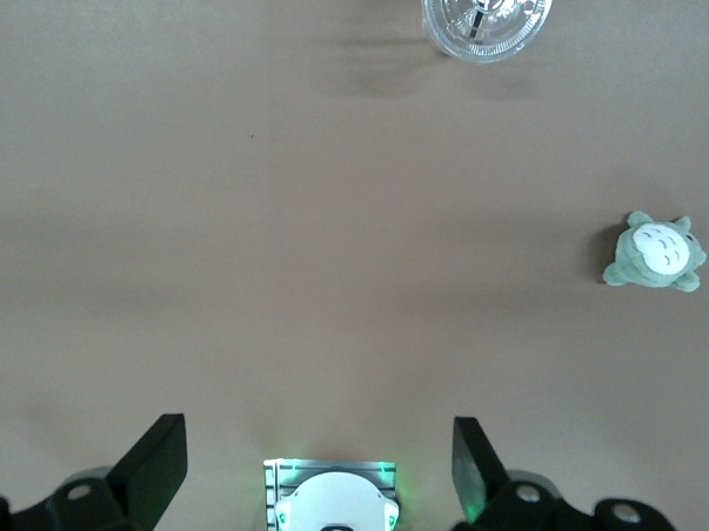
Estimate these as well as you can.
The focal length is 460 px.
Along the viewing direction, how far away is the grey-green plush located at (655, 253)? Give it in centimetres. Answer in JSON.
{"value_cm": 51.1}

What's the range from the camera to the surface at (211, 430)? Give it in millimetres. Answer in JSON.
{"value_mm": 658}

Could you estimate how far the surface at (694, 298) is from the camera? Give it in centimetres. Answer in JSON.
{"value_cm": 59.2}

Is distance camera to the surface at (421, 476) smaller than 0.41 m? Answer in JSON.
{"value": false}

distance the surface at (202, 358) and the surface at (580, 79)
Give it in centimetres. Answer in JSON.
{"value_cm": 57.6}

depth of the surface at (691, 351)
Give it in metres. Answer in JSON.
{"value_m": 0.621}

